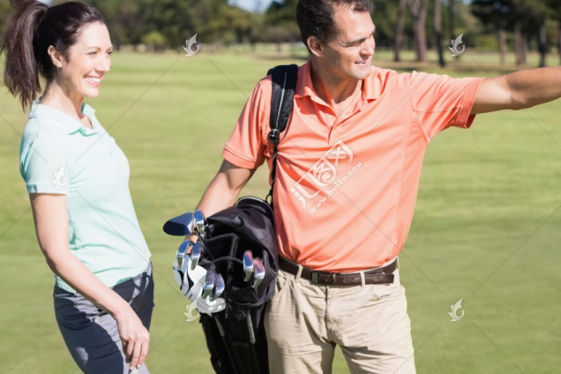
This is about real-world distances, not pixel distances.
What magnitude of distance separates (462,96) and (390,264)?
612mm

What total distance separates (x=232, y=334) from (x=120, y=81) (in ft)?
98.2

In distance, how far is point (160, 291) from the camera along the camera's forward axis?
6.00m

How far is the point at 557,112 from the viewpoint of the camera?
2014 centimetres

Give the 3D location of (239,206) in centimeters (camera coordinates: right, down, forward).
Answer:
(-14, 7, 267)

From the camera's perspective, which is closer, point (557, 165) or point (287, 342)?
point (287, 342)

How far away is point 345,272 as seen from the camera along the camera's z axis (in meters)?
2.54

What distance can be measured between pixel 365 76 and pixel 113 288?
1060mm

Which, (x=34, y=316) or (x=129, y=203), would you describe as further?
(x=34, y=316)

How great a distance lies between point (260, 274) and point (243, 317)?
237 mm

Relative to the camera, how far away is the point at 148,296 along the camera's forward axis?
268 cm

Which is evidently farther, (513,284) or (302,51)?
(302,51)

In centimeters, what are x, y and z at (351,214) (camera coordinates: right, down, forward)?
(23, 9, 250)

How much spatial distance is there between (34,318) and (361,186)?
137 inches

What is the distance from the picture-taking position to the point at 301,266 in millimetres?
2580

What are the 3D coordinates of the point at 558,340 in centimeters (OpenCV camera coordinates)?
(164, 91, 454)

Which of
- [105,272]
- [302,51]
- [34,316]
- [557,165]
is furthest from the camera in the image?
[302,51]

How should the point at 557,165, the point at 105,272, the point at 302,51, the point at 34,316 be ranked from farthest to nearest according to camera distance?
the point at 302,51 → the point at 557,165 → the point at 34,316 → the point at 105,272

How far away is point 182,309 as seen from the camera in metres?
5.53

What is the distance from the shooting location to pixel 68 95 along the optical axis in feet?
8.43

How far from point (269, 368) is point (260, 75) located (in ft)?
94.1

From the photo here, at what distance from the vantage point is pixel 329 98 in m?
2.66

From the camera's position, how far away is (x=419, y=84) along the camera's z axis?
261cm
